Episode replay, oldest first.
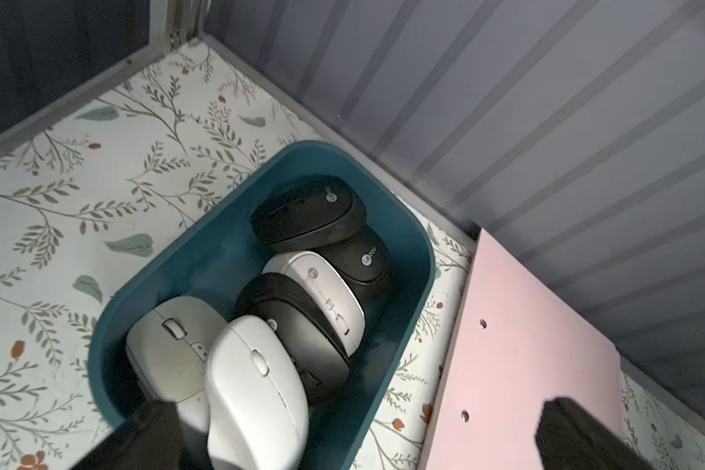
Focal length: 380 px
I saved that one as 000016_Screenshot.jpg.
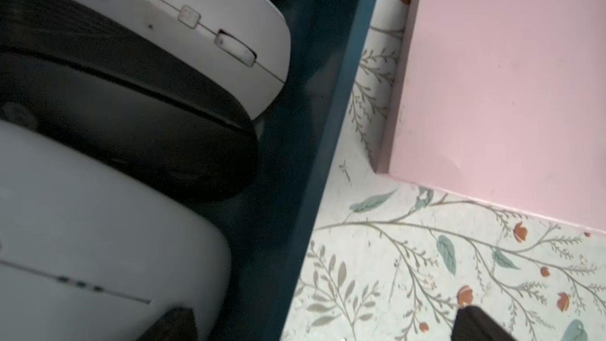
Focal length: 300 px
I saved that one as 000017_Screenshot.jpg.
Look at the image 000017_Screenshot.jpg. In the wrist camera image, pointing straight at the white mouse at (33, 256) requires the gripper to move up.
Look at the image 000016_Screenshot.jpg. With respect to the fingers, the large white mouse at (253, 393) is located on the left.
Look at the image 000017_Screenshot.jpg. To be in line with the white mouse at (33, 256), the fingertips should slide 6.6 cm left.
